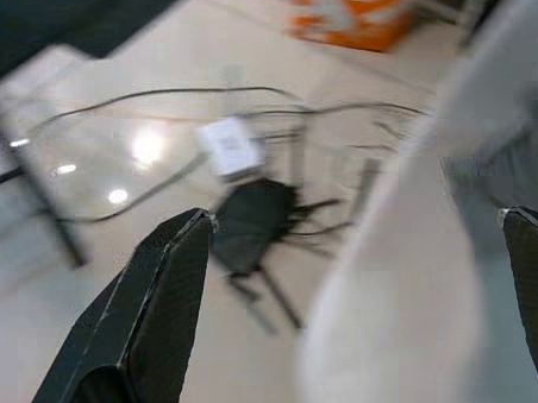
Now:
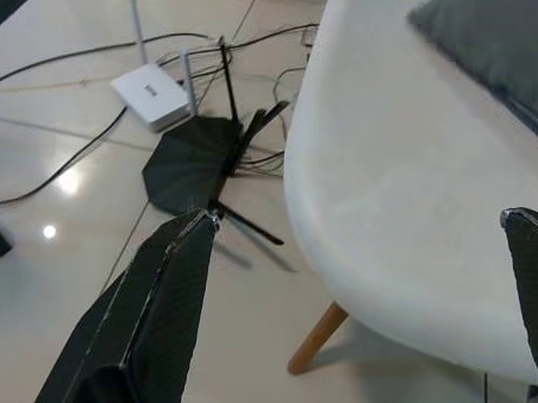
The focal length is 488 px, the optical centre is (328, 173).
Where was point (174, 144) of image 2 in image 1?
[237, 200]
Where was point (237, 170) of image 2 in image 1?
[283, 237]
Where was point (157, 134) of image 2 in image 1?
[226, 187]
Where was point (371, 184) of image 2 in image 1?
[380, 362]
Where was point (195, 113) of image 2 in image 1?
[264, 174]
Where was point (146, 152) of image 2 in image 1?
[213, 202]
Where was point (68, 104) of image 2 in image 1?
[158, 138]
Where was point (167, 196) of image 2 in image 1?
[222, 248]
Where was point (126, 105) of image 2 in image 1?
[207, 151]
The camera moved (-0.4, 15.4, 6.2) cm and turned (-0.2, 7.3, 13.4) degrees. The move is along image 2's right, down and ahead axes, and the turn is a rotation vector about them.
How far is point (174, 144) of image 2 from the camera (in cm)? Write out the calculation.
In image 1: (237, 200)
Lens distortion: small
Corrected for the turn = (237, 200) rotated by (0.2, -7.3, -13.4) degrees = (180, 228)
Parallax in y = 228 - 144 = 84 px
Pixels from centre = 228 - 173 = 55 px
Depth = (focal length * move down - pixels from centre * move ahead) / parallax = (488 * 15.4 - 55 * 6.2) / 84 = (7515.2 - 341) / 84 = 7174.2 / 84 = 85.4 cm
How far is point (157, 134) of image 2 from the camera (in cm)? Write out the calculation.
In image 1: (226, 187)
Lens distortion: small
Corrected for the turn = (226, 187) rotated by (0.2, -7.3, -13.4) degrees = (166, 217)
Parallax in y = 217 - 134 = 83 px
Pixels from centre = 217 - 173 = 44 px
Depth = (focal length * move down - pixels from centre * move ahead) / parallax = (488 * 15.4 - 44 * 6.2) / 83 = (7515.2 - 272.8) / 83 = 7242.4 / 83 = 87.3 cm
